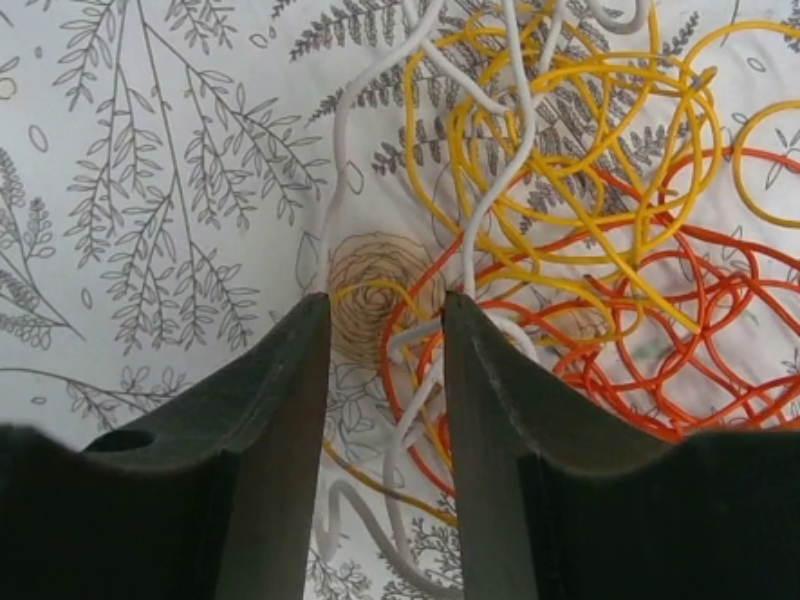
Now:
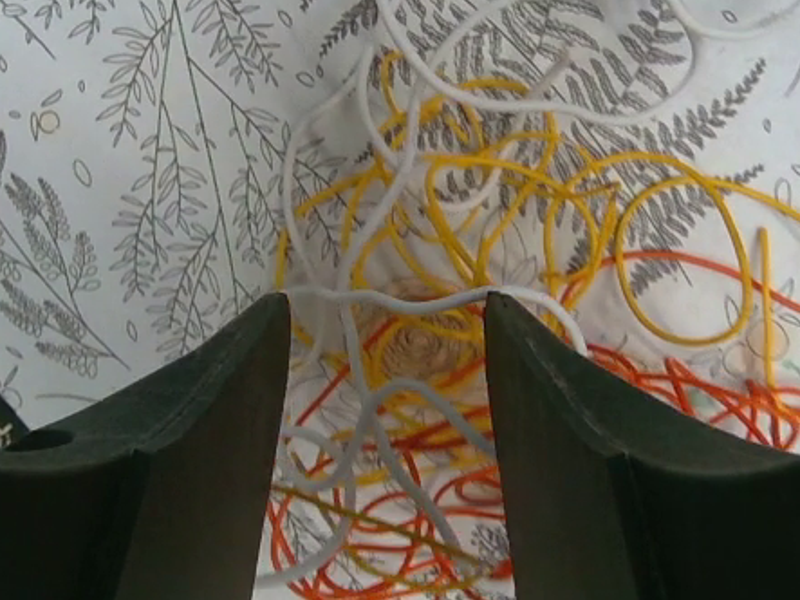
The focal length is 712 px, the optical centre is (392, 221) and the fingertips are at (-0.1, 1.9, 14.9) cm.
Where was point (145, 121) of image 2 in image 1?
[101, 86]
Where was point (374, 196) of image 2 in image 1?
[328, 154]
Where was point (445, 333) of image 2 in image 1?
[405, 290]
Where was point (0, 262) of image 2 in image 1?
out of view
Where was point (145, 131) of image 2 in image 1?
[101, 95]
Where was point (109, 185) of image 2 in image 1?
[65, 149]
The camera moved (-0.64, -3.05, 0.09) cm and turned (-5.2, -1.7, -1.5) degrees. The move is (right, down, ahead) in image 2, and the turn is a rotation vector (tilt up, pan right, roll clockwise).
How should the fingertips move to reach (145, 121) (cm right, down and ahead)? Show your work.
Same point in image 1: (101, 86)
Lens distortion: small
With the camera's turn undone = (101, 86) rotated by (5.2, 1.7, 1.5) degrees = (124, 12)
Disparity in y = 12 - 121 = -109 px
Pixels from centre = 12 - 221 = -209 px
Depth = (focal length × move down - pixels from centre × move ahead) / disparity = (712 × (-3.05) - (-209) × 0.09) / (-109) = (-2171.6 - (-18.81)) / (-109) = -2152.79 / (-109) = 19.8 cm
Right of the camera = (x - centre x) × depth / focal length = (145 - 392) × 19.8 / 712 = -6.9 cm
Down from the camera = (y - centre y) × depth / focal length = (121 - 221) × 19.8 / 712 = -2.8 cm
From the fingertips = (right, down, depth) - fingertips = (-6.9, -2.8, 19.8) - (-0.1, 1.9, 14.9) = (-6.8, -4.7, 4.9) cm
Between the fingers? no
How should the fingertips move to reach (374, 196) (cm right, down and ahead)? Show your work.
Same point in image 1: (328, 154)
Lens distortion: small
With the camera's turn undone = (328, 154) rotated by (5.2, 1.7, 1.5) degrees = (351, 87)
Disparity in y = 87 - 196 = -109 px
Pixels from centre = 87 - 221 = -134 px
Depth = (focal length × move down - pixels from centre × move ahead) / disparity = (712 × (-3.05) - (-134) × 0.09) / (-109) = (-2171.6 - (-12.06)) / (-109) = -2159.54 / (-109) = 19.8 cm
Right of the camera = (x - centre x) × depth / focal length = (374 - 392) × 19.8 / 712 = -0.5 cm
Down from the camera = (y - centre y) × depth / focal length = (196 - 221) × 19.8 / 712 = -0.7 cm
From the fingertips = (right, down, depth) - fingertips = (-0.5, -0.7, 19.8) - (-0.1, 1.9, 14.9) = (-0.4, -2.6, 4.9) cm
Between the fingers? no
